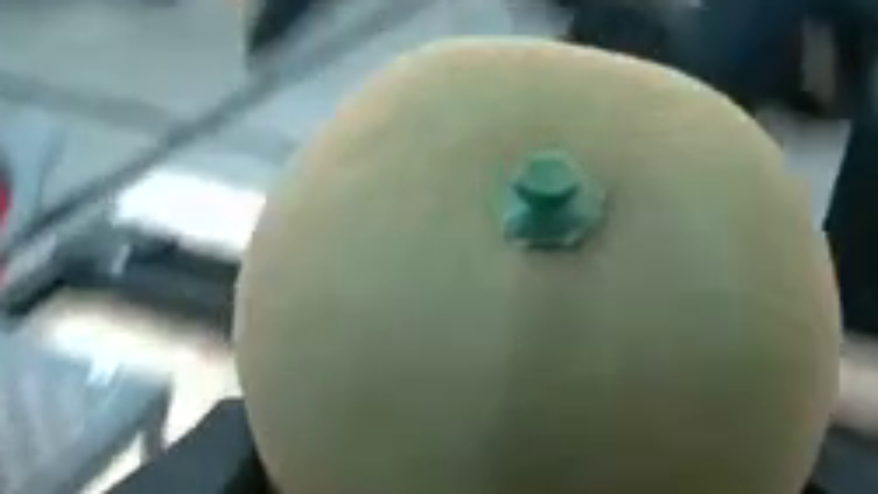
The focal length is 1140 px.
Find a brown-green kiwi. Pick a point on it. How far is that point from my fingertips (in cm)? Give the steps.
Where the fingertips would meet: at (506, 453), depth ≈ 11.0 cm
Brown-green kiwi: at (536, 373), depth ≈ 8.2 cm
Ahead = object depth − fingertip depth = 8.2 − 11.0 = -2.8 cm
Right of the fingertips ≈ 0.0 cm
Down from the fingertips ≈ -1.1 cm
Total distance = √(ahead² + right² + down²) = √((-2.8)² + 0.0² + (-1.1)²) = 3.0 cm
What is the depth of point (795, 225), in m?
0.088
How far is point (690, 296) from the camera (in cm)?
8.2
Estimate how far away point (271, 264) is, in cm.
9.1
